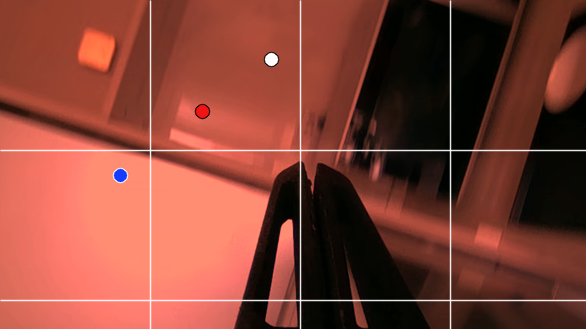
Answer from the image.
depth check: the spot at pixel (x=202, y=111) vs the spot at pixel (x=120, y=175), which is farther spot at pixel (x=202, y=111)
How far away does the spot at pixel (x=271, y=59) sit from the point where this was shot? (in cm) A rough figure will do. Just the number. 148
